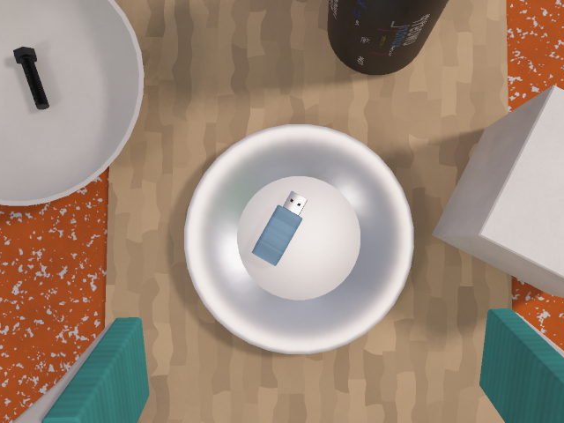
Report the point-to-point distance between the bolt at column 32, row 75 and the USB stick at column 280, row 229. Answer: 7.7 inches
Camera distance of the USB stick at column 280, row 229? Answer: 11.1 inches
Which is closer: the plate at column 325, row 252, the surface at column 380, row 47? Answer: The surface at column 380, row 47
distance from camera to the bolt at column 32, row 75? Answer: 11.9 inches
